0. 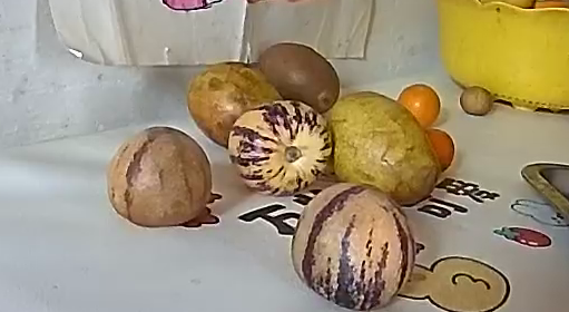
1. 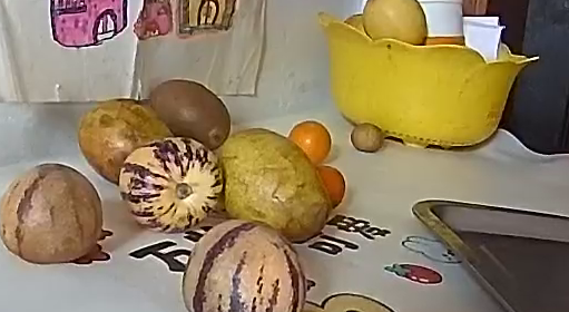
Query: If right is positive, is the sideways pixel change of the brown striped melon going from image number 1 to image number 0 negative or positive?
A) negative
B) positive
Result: B)
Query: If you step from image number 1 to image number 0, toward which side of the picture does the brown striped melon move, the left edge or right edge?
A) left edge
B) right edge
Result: B)
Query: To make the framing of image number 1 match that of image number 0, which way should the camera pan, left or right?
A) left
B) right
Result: A)
